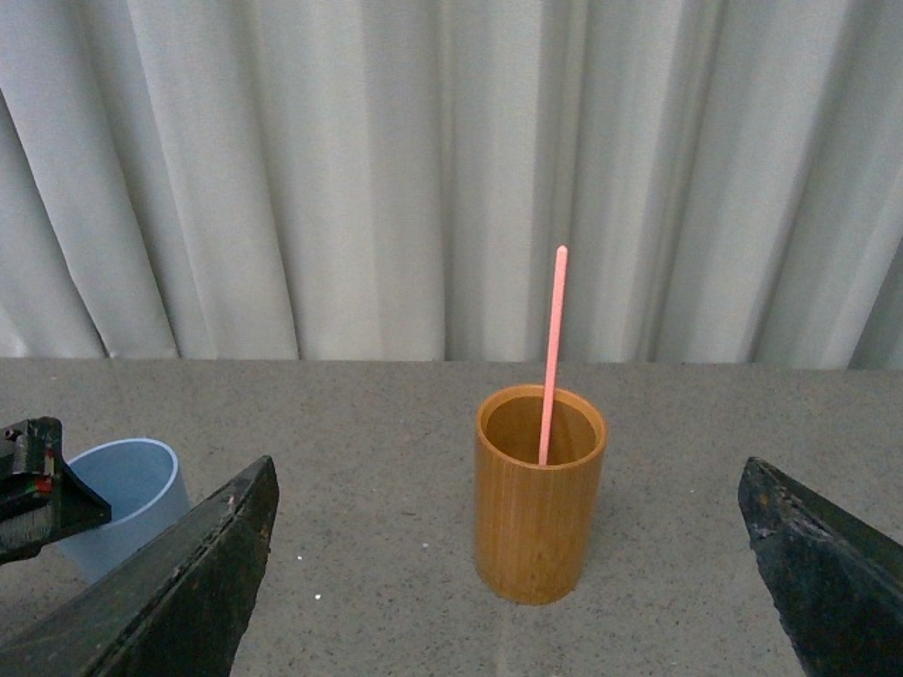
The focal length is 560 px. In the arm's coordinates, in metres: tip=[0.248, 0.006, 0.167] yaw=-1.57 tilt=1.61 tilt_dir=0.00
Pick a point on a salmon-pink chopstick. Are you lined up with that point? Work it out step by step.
Salmon-pink chopstick: pixel (550, 401)
Spot straight below the gripper: below the image
Offset right in the image ~ 0.053 m
Offset up in the image ~ 0.239 m
Image right, in the arm's axes = (cos(yaw), sin(yaw)) = (cos(-1.57), sin(-1.57)) = (0.001, -1.000)
Image up, in the arm's axes = (-sin(yaw), cos(yaw)) = (1.000, 0.001)
Move = offset right * image right + offset up * image up = 0.053 * (0.001, -1.000) + 0.239 * (1.000, 0.001) = (0.239, -0.053) m
Target = tip + move = (0.248, 0.006) + (0.239, -0.053) = (0.487, -0.047) m
Length of the move = sqrt(0.239**2 + (-0.053)**2) = 0.245 m
Lined up (within 0.02 m)? 0.245 >= 0.02, so no
